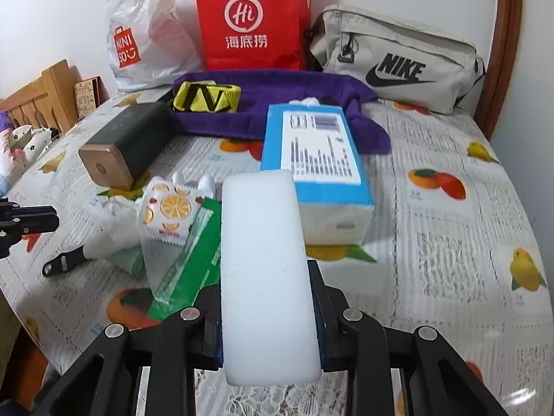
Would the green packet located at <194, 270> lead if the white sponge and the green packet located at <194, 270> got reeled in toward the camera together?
No
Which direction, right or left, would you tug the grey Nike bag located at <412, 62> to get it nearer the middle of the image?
Left
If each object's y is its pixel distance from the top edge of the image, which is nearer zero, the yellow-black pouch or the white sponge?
The yellow-black pouch
